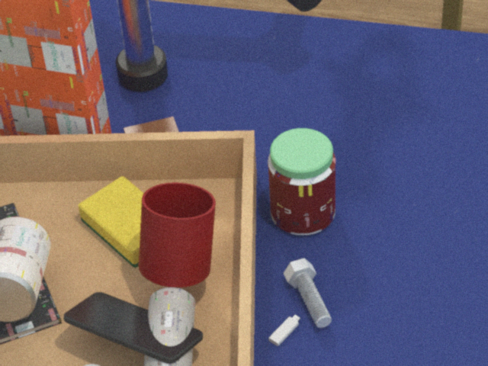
Q1. How far are the jar @ (302, 181) and the bolt @ (308, 290) from each other in cm? A rough figure will do.
A1. 13

Q2. distance the plug @ (284, 330) and the mug @ (176, 239)
Report lengths in cm. A rough figure will do.
A2. 17

Q3. The plug @ (284, 330) closer than 97 cm to the lens?
A3. No.

Q4. Please report the distance between the lens and the jar @ (302, 181). Report lengths in cm. A rough figure will do.
A4. 156

